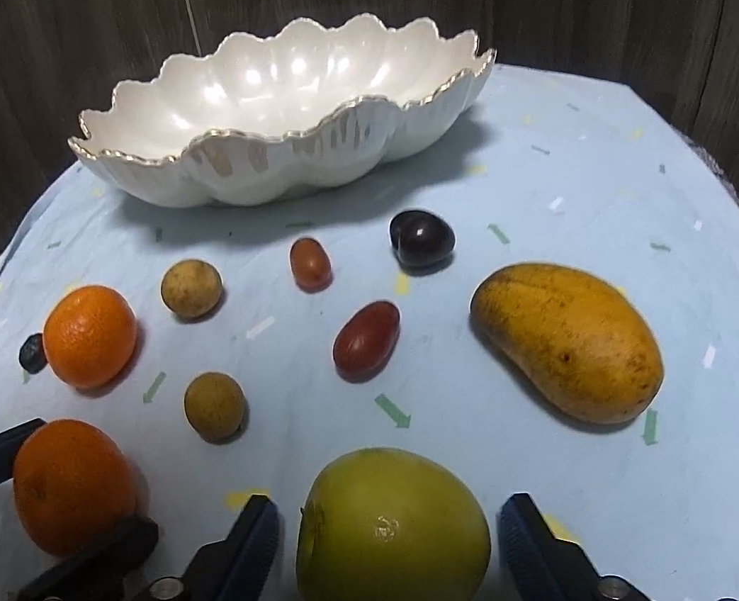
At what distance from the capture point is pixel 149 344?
17.8 cm

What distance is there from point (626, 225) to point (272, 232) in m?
0.192

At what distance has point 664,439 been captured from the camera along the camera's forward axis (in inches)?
4.86

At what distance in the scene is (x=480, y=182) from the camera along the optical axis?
24.5 centimetres

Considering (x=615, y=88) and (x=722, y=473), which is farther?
(x=615, y=88)

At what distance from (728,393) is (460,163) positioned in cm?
19.9

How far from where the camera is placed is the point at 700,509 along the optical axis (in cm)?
10.2

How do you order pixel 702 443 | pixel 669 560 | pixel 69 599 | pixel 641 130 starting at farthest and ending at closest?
pixel 641 130, pixel 702 443, pixel 669 560, pixel 69 599

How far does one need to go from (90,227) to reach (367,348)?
0.780 ft

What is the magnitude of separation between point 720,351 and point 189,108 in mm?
408

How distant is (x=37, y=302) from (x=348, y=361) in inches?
8.25

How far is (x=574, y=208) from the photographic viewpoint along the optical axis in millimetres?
222

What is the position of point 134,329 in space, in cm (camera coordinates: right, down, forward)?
(-10.1, 0.8, 17.0)

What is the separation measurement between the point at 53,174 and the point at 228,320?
533 millimetres

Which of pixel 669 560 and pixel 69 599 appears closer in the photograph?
pixel 69 599

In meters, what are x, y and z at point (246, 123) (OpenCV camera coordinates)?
(-0.099, -0.149, 0.330)

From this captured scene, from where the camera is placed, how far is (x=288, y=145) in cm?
18.0

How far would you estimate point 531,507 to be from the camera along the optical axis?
0.094 metres

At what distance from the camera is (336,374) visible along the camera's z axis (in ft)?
0.517

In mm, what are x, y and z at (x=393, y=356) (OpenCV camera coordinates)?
(9, 21, 161)

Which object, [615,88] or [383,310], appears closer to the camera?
[383,310]

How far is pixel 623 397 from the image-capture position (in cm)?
11.4

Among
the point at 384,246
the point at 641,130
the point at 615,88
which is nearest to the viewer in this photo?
the point at 384,246
